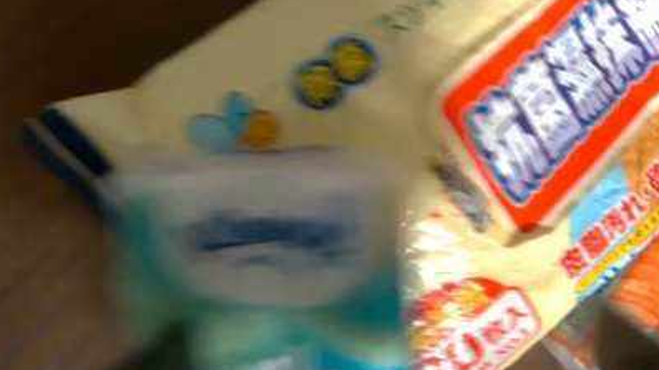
[request] Quick one: depth of the point at <405, 156> (inches)?
[reply] In this image, the depth of the point at <405, 156> is roughly 4.8 in.
[request] Quick one: depth of the point at <570, 25> (inches)?
[reply] In this image, the depth of the point at <570, 25> is roughly 5.2 in.
[request] Quick one: depth of the point at <352, 102> (inches)?
[reply] In this image, the depth of the point at <352, 102> is roughly 4.7 in.
[request] Quick one: depth of the point at <653, 156> (inches)?
[reply] In this image, the depth of the point at <653, 156> is roughly 5.6 in.
[request] Quick one: depth of the point at <209, 284> (inches)?
[reply] In this image, the depth of the point at <209, 284> is roughly 4.1 in.
[request] Quick one: depth of the point at <201, 85> (inches)?
[reply] In this image, the depth of the point at <201, 85> is roughly 4.6 in.
